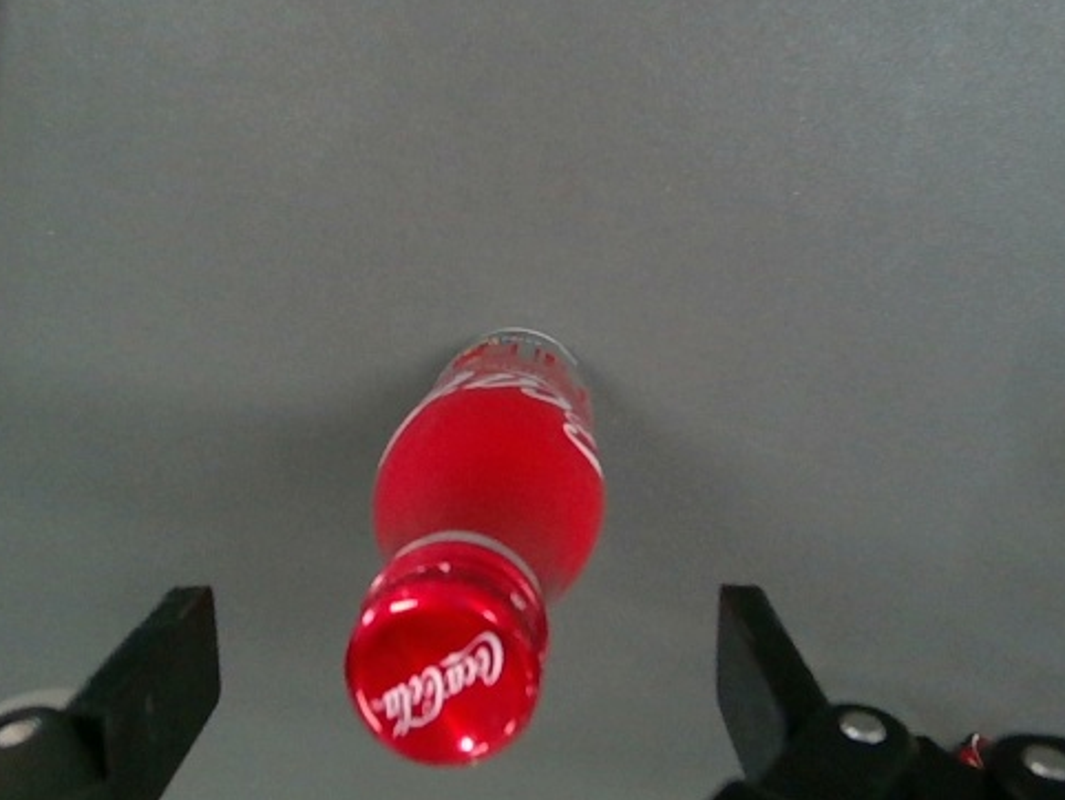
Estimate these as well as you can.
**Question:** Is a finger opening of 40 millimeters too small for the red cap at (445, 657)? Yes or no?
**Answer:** No

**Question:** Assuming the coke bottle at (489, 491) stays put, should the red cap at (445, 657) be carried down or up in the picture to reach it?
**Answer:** up

